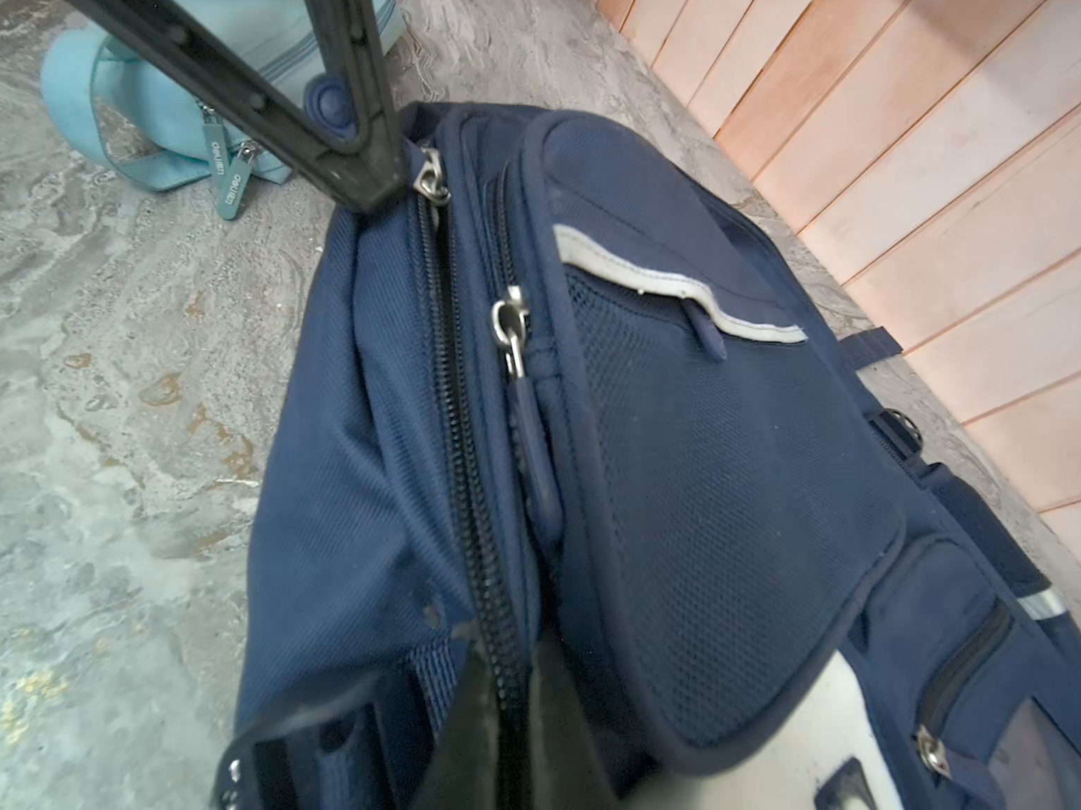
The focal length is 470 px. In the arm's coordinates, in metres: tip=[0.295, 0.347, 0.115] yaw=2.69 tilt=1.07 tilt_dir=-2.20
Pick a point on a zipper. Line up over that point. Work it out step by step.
Zipper: pixel (986, 639)
Where the gripper would land: (502, 648)
Gap right in the picture ≈ 0.238 m
Gap up in the picture ≈ 0.011 m
Picture right, in the arm's axes = (cos(yaw), sin(yaw)) = (cos(2.69), sin(2.69)) = (-0.900, 0.436)
Picture up, in the arm's axes = (-sin(yaw), cos(yaw)) = (-0.436, -0.900)
Move = gap right × picture right + gap up × picture up = 0.238 × (-0.900, 0.436) + 0.011 × (-0.436, -0.900) = (-0.219, 0.094) m
Goal = tip + move = (0.295, 0.347) + (-0.219, 0.094) = (0.076, 0.441) m
Distance to move = √((-0.219)² + 0.094²) = 0.238 m
Lined up already (within 0.02 m)? 0.238 ≥ 0.02, so no
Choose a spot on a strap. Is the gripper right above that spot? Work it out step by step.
Strap: pixel (869, 344)
Where the gripper would land: (502, 648)
Gap right in the picture ≈ 0.349 m
Gap up in the picture ≈ 0.220 m
Picture right, in the arm's axes = (cos(yaw), sin(yaw)) = (cos(2.69), sin(2.69)) = (-0.900, 0.436)
Picture up, in the arm's axes = (-sin(yaw), cos(yaw)) = (-0.436, -0.900)
Move = gap right × picture right + gap up × picture up = 0.349 × (-0.900, 0.436) + 0.220 × (-0.436, -0.900) = (-0.410, -0.046) m
Goal = tip + move = (0.295, 0.347) + (-0.410, -0.046) = (-0.115, 0.301) m
Distance to move = √((-0.410)² + (-0.046)²) = 0.413 m
Lined up (within 0.02 m)? 0.413 ≥ 0.02, so no
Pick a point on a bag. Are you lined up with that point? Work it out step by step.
Bag: pixel (248, 6)
Where the gripper would land: (502, 648)
Gap right in the picture ≈ -0.130 m
Gap up in the picture ≈ 0.298 m
Picture right, in the arm's axes = (cos(yaw), sin(yaw)) = (cos(2.69), sin(2.69)) = (-0.900, 0.436)
Picture up, in the arm's axes = (-sin(yaw), cos(yaw)) = (-0.436, -0.900)
Move = gap right × picture right + gap up × picture up = -0.130 × (-0.900, 0.436) + 0.298 × (-0.436, -0.900) = (-0.013, -0.325) m
Goal = tip + move = (0.295, 0.347) + (-0.013, -0.325) = (0.282, 0.022) m
Distance to move = √((-0.013)² + (-0.325)²) = 0.325 m
Lined up (within 0.02 m)? 0.325 ≥ 0.02, so no
